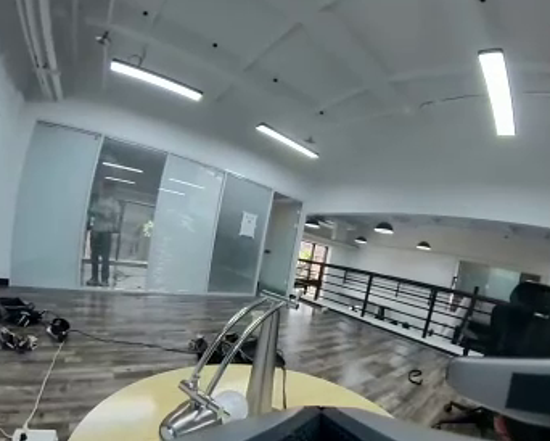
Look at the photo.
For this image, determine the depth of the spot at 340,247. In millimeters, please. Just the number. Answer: 6269
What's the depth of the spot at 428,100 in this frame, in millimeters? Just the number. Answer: 3257
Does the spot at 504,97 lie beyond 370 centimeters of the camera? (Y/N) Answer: N
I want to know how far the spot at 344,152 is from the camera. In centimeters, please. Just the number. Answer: 533.1
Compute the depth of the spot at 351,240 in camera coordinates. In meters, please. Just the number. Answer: 6.187
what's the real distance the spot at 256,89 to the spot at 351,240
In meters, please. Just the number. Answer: 4.143
